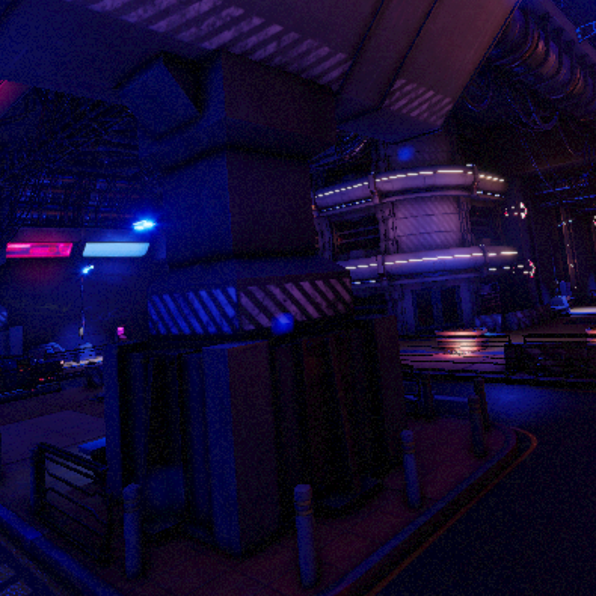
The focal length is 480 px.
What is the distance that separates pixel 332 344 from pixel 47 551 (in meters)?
5.04

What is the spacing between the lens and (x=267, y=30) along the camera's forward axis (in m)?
7.80

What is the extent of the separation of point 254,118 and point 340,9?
2.69 meters

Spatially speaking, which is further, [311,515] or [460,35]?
[460,35]

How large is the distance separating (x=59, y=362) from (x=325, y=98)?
18438mm

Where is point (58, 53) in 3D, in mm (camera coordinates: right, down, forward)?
(-3713, -3858, 7527)

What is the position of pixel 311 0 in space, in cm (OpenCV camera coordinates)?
(24, -520, 779)

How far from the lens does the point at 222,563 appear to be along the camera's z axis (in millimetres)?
6989

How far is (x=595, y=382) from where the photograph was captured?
13.0 meters

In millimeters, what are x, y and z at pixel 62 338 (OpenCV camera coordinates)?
(-15307, 2309, 34832)

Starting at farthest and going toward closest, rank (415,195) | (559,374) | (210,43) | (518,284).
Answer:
(518,284), (415,195), (559,374), (210,43)

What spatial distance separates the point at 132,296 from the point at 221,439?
32.8 meters

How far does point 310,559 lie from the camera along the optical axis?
612 centimetres

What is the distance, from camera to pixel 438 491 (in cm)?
804

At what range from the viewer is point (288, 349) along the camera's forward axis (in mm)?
7902

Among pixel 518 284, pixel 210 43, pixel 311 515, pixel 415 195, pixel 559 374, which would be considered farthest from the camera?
pixel 518 284

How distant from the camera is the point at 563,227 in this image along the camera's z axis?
1392 inches

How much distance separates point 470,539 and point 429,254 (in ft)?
65.1

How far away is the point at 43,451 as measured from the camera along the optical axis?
9.24 m

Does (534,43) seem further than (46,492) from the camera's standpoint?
Yes

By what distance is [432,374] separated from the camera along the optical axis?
16885 mm

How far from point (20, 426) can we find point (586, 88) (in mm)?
24771

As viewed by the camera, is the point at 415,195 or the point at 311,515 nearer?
the point at 311,515
